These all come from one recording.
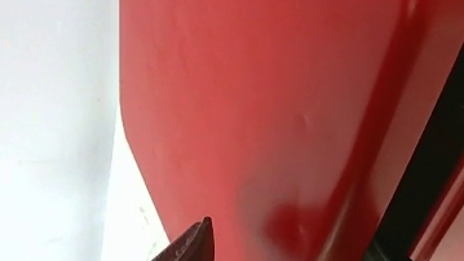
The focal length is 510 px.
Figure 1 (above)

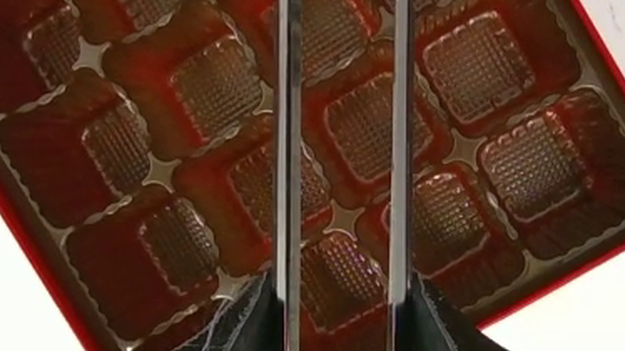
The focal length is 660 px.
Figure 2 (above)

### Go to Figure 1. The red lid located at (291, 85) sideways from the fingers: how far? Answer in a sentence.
Relative to the jaws, the side-to-side position of the red lid located at (291, 85) is 0.003 metres to the right.

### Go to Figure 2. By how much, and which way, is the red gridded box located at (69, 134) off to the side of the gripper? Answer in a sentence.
Measured sideways from the fingers, the position of the red gridded box located at (69, 134) is 0.101 metres to the left.

